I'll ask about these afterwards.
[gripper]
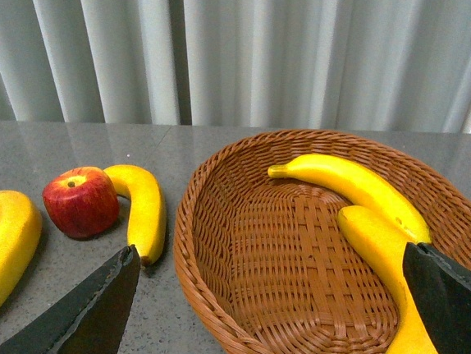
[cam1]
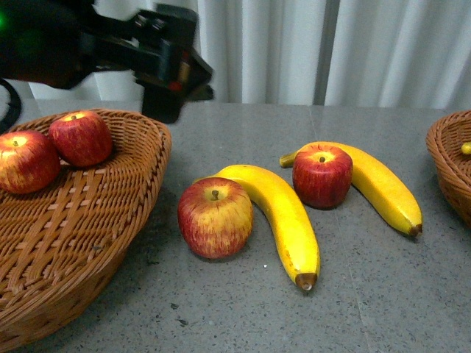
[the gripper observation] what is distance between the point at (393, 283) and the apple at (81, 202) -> Around 28.6 centimetres.
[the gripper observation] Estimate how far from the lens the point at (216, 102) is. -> Around 63.4 centimetres.
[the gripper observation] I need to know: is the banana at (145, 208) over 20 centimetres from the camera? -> Yep.
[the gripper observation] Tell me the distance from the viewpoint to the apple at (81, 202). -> Around 31.6 centimetres.
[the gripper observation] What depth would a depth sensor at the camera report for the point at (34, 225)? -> Around 31.4 centimetres.
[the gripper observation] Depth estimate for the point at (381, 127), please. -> Around 63.9 centimetres.
